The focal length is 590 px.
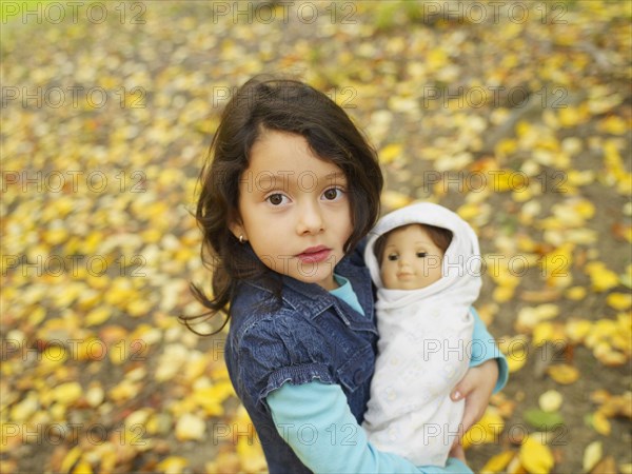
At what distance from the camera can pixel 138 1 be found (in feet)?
22.7

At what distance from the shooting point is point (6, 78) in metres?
6.11

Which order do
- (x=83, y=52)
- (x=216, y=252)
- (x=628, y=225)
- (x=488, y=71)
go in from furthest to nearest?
(x=83, y=52) > (x=488, y=71) > (x=628, y=225) > (x=216, y=252)

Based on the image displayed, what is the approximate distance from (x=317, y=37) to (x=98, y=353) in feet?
11.1

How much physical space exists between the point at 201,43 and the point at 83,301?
3.26 metres

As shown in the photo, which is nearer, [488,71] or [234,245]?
[234,245]

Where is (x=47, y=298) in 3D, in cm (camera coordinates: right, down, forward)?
(-151, 35, 331)

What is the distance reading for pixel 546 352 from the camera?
94.6 inches

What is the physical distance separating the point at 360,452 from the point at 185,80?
14.6 feet

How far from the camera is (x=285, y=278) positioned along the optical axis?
50.8 inches

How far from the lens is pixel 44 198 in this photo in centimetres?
424

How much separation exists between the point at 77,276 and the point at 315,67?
2.35m

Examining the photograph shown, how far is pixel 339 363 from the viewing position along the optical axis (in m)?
1.30

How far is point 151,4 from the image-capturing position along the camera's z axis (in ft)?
22.0

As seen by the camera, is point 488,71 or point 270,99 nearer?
point 270,99

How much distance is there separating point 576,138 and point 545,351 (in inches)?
57.5

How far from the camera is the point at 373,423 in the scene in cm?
138

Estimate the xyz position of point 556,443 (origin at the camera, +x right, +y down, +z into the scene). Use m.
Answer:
(0.87, 0.75, 2.12)

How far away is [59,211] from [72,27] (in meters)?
3.58

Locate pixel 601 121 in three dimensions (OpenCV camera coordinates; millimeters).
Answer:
(1620, -653, 3328)

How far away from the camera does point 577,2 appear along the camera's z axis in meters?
4.46

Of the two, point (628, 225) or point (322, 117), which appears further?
point (628, 225)

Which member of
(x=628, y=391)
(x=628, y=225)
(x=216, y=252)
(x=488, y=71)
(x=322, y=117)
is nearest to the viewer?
(x=322, y=117)
